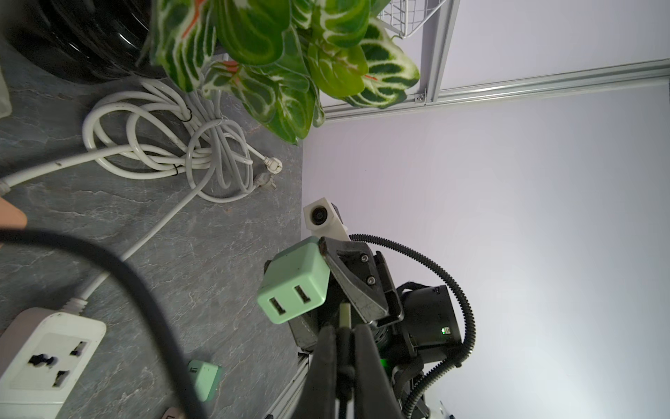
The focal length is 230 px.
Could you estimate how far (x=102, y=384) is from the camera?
9.19 inches

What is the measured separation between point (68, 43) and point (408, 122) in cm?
69.0

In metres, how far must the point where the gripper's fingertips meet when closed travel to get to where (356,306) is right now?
0.08

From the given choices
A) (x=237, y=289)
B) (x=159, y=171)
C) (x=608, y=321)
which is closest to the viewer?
(x=159, y=171)

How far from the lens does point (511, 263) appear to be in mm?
624

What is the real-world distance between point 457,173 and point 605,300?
0.44 meters

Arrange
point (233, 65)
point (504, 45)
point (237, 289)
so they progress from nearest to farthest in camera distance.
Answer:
point (233, 65), point (237, 289), point (504, 45)

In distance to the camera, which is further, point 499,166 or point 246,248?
point 499,166

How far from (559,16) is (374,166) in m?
0.47

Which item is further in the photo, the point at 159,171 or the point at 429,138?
the point at 429,138

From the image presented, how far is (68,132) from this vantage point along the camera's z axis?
213 mm

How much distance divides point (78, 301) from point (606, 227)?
0.97m

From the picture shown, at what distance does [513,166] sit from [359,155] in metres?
0.42

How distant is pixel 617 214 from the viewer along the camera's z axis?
1.890 ft

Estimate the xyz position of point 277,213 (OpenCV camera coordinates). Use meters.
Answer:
(-0.146, 0.017, 0.568)

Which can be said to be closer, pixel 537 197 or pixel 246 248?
pixel 246 248

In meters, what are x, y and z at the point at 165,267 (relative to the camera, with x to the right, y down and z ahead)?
(-0.219, 0.073, 0.298)

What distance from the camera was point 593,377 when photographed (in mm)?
564

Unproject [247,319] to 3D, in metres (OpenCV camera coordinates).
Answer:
(-0.173, 0.203, 0.451)

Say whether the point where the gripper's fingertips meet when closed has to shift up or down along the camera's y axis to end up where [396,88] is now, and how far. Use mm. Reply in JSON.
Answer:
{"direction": "up", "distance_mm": 116}

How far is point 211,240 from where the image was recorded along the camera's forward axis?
0.37m

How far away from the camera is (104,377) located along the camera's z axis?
23.5 centimetres

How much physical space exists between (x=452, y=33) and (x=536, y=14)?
0.522ft

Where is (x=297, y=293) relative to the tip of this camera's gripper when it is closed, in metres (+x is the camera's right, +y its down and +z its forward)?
(-0.023, -0.005, 0.038)

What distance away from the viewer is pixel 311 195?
767 millimetres

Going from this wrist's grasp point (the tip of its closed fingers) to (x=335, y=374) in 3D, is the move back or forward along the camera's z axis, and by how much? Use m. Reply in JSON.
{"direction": "back", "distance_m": 0.025}

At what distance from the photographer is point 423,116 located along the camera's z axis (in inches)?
27.73
